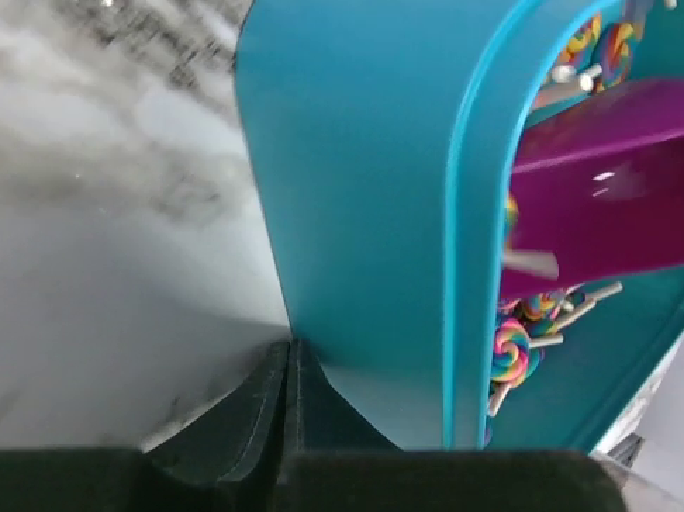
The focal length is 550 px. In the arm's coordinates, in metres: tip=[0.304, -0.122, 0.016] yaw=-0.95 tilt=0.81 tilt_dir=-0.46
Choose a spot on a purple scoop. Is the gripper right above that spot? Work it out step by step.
Purple scoop: pixel (639, 180)
Where the gripper would land: (289, 351)
Error right in the picture ≈ 0.107 m
Error up in the picture ≈ 0.033 m
Picture right, in the arm's axes = (cos(yaw), sin(yaw)) = (cos(-0.95), sin(-0.95)) = (0.582, -0.813)
Picture up, in the arm's axes = (-sin(yaw), cos(yaw)) = (0.813, 0.582)
Move = error right * picture right + error up * picture up = 0.107 * (0.582, -0.813) + 0.033 * (0.813, 0.582) = (0.089, -0.068) m
Target = tip + move = (0.304, -0.122) + (0.089, -0.068) = (0.393, -0.190) m
Distance to move = sqrt(0.089^2 + (-0.068)^2) = 0.112 m
Lined up (within 0.02 m)? 0.112 >= 0.02, so no
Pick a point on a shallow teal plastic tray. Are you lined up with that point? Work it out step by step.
Shallow teal plastic tray: pixel (396, 56)
Where the gripper would land: (289, 351)
Error right in the picture ≈ -0.006 m, ignoring height (the point only appears right of the landing spot because of the viewpoint)
Error up in the picture ≈ 0.079 m
Picture right, in the arm's axes = (cos(yaw), sin(yaw)) = (cos(-0.95), sin(-0.95)) = (0.582, -0.813)
Picture up, in the arm's axes = (-sin(yaw), cos(yaw)) = (0.813, 0.582)
Move = error right * picture right + error up * picture up = -0.006 * (0.582, -0.813) + 0.079 * (0.813, 0.582) = (0.061, 0.051) m
Target = tip + move = (0.304, -0.122) + (0.061, 0.051) = (0.365, -0.071) m
Distance to move = sqrt(0.061^2 + 0.051^2) = 0.080 m
Lined up (within 0.02 m)? 0.080 >= 0.02, so no
